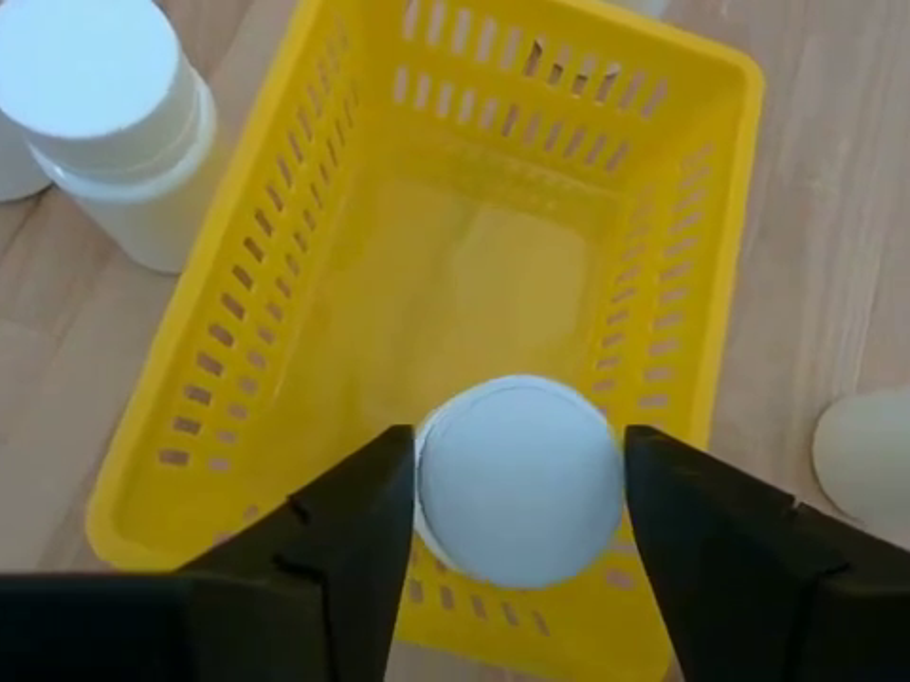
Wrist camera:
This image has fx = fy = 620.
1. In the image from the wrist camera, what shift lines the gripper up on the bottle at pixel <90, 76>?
Left by 8.0 cm, up by 6.2 cm
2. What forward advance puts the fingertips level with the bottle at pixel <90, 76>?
2.9 cm
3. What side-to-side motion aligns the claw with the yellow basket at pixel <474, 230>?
Left by 0.5 cm
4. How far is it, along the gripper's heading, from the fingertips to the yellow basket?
10.0 cm
